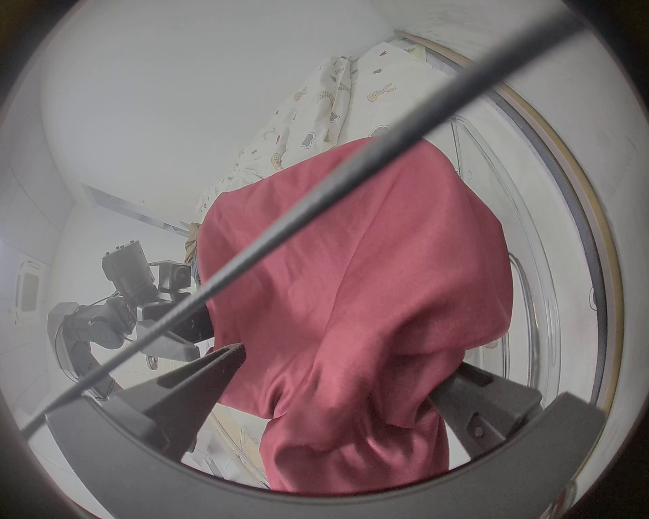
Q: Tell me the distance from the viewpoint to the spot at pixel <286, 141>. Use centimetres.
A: Approx. 48.2 cm.
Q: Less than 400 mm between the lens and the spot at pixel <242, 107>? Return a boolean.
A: False
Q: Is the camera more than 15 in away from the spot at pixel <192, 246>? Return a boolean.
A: True
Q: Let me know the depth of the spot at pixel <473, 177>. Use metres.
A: Approx. 0.164 m.
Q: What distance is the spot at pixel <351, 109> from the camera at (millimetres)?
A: Approx. 388 mm.
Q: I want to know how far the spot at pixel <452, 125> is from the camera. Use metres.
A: Approx. 0.191 m.
